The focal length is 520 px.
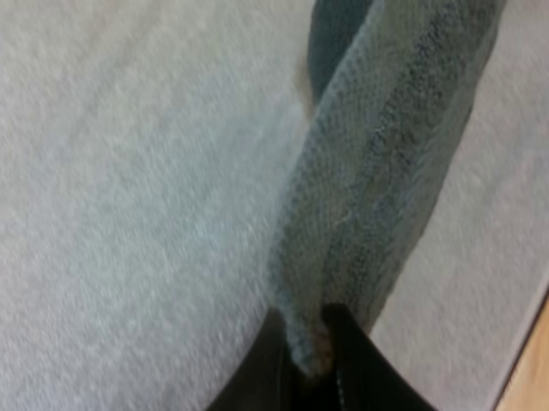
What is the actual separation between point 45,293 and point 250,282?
162 millimetres

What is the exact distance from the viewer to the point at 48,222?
42.6 cm

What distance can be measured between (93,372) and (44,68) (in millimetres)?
264

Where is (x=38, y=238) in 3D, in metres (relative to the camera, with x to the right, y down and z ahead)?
(-0.199, 0.019, 0.423)

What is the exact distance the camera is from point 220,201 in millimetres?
417

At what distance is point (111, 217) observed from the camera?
422 millimetres

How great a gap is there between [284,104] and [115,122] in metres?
0.143

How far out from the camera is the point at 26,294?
16.27 inches

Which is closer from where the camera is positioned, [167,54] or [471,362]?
[471,362]

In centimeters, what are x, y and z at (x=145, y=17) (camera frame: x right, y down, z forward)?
(-12.3, -17.4, 46.2)

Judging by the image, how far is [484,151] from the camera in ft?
1.331

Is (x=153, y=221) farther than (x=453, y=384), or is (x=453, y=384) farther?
(x=153, y=221)

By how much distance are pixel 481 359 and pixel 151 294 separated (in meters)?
0.248

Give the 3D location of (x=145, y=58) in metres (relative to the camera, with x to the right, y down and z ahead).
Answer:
(-0.120, -0.135, 0.453)

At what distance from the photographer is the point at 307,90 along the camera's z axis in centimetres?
43.2

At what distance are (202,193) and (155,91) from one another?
0.101 m

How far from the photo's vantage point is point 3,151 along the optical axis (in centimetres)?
44.4

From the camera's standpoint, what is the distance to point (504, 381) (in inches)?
14.49

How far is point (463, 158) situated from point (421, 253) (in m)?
0.081

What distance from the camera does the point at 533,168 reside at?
1.311ft

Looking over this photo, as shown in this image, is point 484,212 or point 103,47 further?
point 103,47
